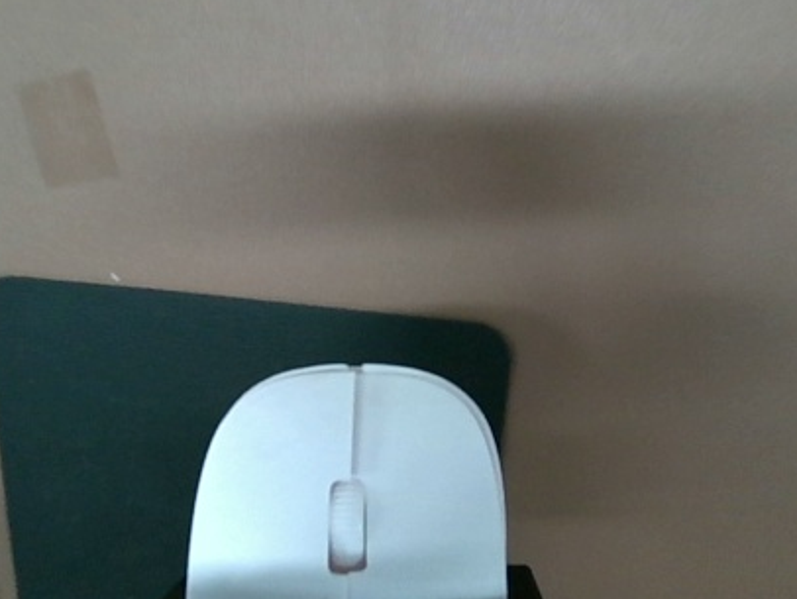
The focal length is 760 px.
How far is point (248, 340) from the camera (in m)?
0.228
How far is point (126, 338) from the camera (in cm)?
23.2
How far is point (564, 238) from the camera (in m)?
0.210
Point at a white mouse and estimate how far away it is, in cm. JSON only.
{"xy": [348, 574], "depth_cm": 14.2}
